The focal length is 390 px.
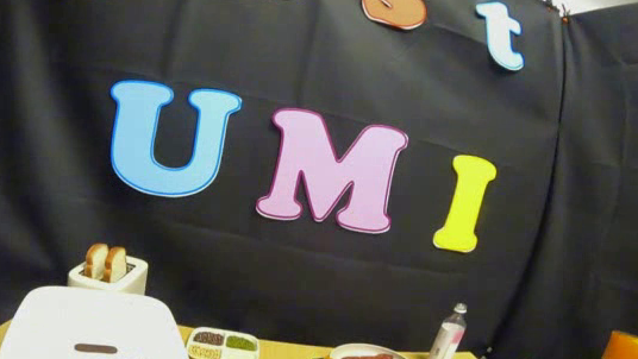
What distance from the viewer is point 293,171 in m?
0.929

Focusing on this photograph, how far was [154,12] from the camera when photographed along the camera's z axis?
841 mm

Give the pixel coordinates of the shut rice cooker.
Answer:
[92,358]

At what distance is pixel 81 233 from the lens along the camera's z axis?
0.803m

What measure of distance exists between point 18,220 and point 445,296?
3.982 ft

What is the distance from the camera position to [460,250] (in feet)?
3.359

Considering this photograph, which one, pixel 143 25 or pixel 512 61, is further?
pixel 512 61

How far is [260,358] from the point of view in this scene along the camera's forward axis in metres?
0.745

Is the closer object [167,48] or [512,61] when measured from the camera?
[167,48]

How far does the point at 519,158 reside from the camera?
107.0cm

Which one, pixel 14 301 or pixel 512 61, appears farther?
pixel 512 61

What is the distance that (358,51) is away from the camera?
95.9cm

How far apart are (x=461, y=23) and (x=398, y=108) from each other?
0.412 meters

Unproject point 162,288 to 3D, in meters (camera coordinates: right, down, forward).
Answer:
(-0.382, 0.314, 0.858)

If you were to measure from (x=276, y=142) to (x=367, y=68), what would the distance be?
13.03 inches

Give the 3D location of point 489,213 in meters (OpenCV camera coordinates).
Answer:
(0.513, 0.105, 1.044)

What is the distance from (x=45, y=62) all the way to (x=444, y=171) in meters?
1.130

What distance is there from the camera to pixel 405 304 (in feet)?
3.258
